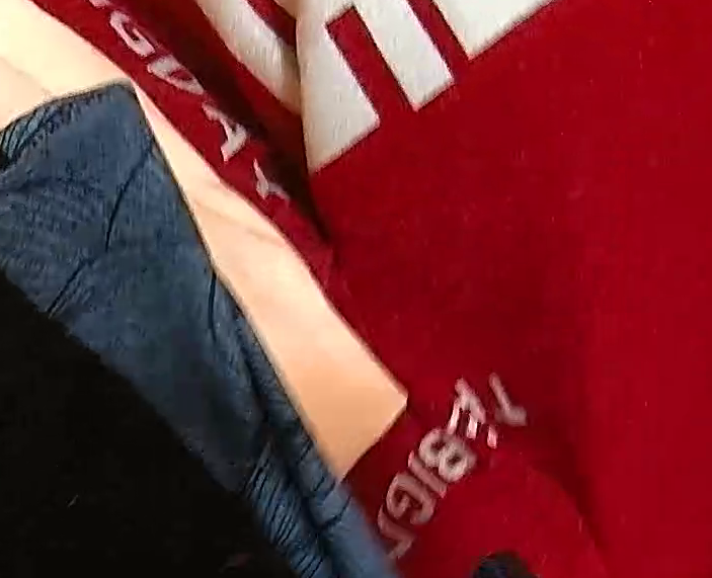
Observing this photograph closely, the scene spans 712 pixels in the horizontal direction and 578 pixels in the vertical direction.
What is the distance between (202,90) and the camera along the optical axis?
0.30 metres

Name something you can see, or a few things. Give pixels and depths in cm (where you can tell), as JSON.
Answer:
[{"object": "red cloth", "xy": [658, 287], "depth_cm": 29.4}, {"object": "dark pants", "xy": [42, 491]}]

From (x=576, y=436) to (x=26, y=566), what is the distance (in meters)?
0.29

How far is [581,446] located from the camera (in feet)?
1.11

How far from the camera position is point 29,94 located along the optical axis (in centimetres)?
20.5

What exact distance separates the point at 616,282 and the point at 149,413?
0.761ft

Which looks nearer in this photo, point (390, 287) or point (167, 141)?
point (167, 141)

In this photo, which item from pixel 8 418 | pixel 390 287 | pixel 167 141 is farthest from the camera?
pixel 390 287

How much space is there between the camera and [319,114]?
0.28 m

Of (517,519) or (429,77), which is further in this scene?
(517,519)

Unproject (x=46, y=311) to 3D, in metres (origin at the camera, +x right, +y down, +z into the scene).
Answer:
(-0.085, 0.005, 0.158)

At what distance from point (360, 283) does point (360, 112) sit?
0.09 metres

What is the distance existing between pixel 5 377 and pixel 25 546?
0.05 m

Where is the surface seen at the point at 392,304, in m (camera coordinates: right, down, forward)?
(0.019, 0.008, 0.334)

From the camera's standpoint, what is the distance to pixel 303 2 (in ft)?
0.84

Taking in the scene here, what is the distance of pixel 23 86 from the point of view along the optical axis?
0.20 metres

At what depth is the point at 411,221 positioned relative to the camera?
0.30m

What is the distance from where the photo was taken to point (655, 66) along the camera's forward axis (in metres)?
0.26
